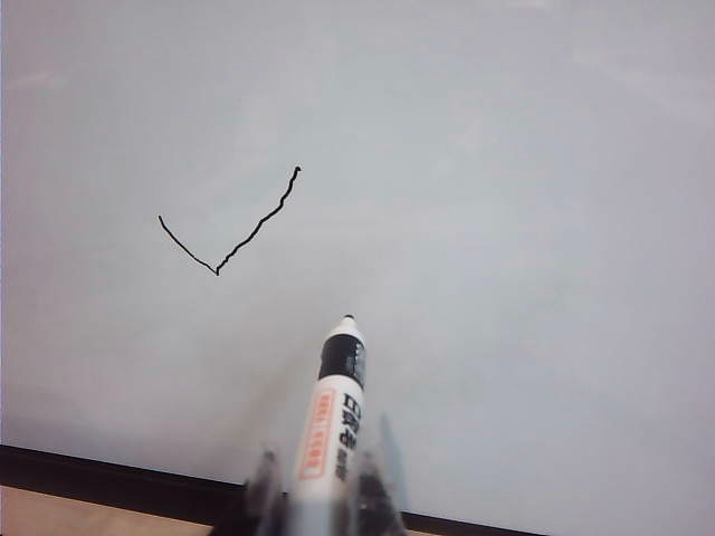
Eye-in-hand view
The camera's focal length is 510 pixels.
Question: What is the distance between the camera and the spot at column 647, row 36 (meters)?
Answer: 0.207 meters

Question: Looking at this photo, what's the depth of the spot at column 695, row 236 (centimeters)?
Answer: 23.4 centimeters

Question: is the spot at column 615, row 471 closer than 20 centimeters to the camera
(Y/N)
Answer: N

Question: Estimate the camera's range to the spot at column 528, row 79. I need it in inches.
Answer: 8.9 inches

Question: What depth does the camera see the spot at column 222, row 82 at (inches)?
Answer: 10.6 inches

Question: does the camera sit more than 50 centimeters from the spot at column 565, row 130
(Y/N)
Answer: N

